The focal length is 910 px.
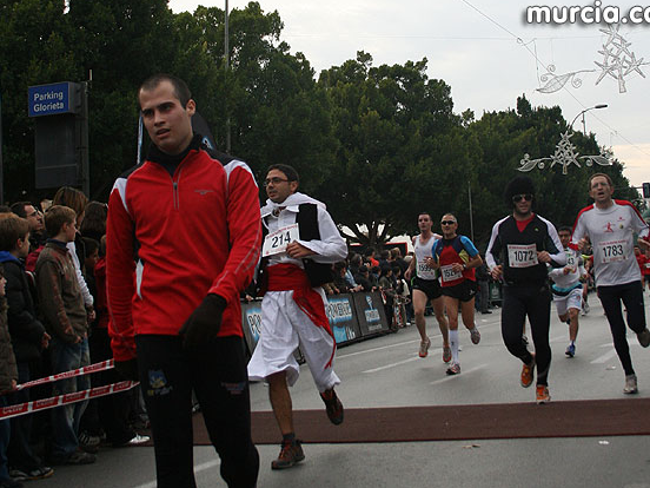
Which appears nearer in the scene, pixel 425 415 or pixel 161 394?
pixel 161 394

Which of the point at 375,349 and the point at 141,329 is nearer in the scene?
the point at 141,329

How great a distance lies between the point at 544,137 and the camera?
254 ft

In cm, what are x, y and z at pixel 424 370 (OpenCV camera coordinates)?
(134, 171, 1231)

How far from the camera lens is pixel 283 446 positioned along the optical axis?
256 inches

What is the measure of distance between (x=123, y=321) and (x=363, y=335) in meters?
16.3

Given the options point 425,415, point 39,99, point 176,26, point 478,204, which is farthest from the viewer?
point 478,204

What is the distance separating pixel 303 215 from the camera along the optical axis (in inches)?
272

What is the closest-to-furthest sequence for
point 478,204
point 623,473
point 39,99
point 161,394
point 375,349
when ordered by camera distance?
1. point 161,394
2. point 623,473
3. point 39,99
4. point 375,349
5. point 478,204

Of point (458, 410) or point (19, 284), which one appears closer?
point (19, 284)

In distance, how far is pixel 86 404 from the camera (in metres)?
7.72

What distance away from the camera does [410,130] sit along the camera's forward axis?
5496 cm

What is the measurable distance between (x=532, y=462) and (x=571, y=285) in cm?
830

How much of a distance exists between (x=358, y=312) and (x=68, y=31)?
42.3ft

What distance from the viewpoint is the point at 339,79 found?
5741cm

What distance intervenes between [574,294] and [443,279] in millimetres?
2593

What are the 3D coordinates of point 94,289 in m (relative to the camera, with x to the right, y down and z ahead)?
(-2.10, 0.41, 8.29)

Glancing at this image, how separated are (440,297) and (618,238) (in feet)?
14.2

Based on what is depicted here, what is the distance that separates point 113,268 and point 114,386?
4287mm

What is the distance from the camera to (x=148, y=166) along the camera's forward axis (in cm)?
384

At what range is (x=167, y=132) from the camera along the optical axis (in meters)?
3.77

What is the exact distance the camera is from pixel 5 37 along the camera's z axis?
25.6 m

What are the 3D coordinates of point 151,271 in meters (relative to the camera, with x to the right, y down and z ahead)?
(-0.71, 0.11, 3.71)
